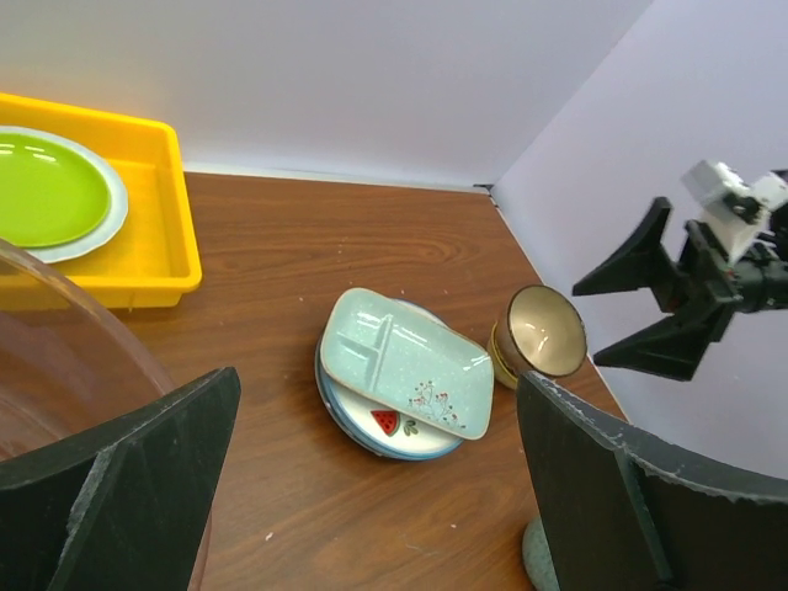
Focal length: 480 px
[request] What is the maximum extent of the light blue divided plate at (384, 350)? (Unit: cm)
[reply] Estimated 22 centimeters.
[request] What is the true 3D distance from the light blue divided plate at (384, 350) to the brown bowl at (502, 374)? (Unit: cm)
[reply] That's roughly 20 centimeters.
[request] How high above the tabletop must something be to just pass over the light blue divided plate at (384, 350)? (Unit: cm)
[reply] It reaches 8 centimeters.
